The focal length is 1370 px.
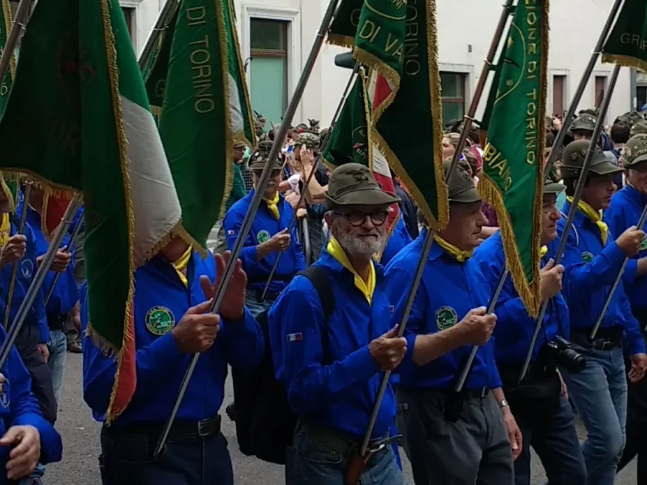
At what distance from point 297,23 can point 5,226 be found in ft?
83.9

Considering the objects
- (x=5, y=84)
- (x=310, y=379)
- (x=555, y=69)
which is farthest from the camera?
(x=555, y=69)

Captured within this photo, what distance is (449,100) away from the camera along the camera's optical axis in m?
38.7

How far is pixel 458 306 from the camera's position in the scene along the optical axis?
5.86 m

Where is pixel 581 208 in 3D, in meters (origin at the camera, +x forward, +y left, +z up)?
(7.53, -1.43, 0.19)

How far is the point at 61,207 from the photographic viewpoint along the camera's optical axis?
6.26 m

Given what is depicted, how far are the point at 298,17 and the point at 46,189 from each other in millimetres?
30451

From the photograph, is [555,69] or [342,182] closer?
[342,182]

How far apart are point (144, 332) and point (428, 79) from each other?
4.78 feet

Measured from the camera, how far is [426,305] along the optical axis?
5.83 metres

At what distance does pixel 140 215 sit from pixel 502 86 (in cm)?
225

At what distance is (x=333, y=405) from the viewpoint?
17.2 feet

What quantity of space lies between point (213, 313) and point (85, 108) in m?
0.98

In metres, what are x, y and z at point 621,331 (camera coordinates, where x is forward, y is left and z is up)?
(7.20, -1.58, -0.47)

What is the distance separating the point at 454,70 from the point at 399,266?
33.7 meters

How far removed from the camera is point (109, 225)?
4.21 m

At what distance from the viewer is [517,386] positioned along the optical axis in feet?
22.0

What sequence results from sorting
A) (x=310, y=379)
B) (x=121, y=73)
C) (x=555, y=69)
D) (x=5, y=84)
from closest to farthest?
1. (x=121, y=73)
2. (x=310, y=379)
3. (x=5, y=84)
4. (x=555, y=69)

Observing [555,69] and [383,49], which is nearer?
[383,49]

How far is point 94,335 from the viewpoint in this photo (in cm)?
441

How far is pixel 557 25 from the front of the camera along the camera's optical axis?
4227cm

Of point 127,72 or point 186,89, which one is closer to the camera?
point 127,72

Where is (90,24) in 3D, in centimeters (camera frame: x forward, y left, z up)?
(418, 71, 66)
